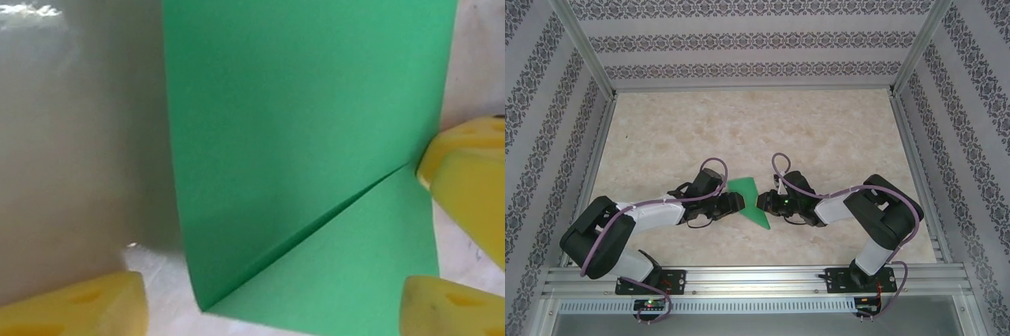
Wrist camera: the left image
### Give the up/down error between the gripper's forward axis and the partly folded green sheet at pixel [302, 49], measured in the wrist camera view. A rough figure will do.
up 4cm

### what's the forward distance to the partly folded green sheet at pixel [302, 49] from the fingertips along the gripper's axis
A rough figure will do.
4cm

